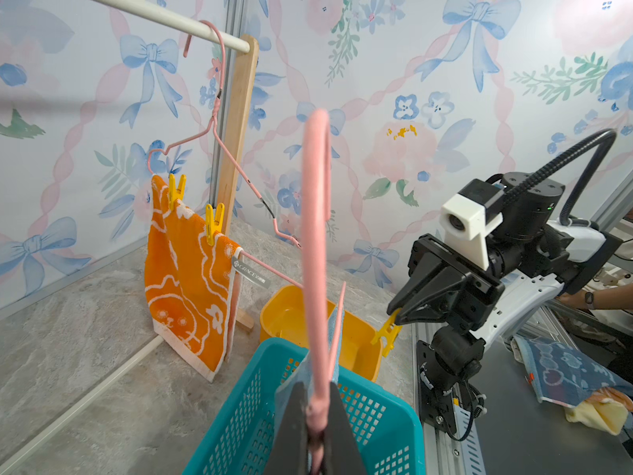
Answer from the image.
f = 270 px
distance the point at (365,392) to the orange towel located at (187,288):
32.7 cm
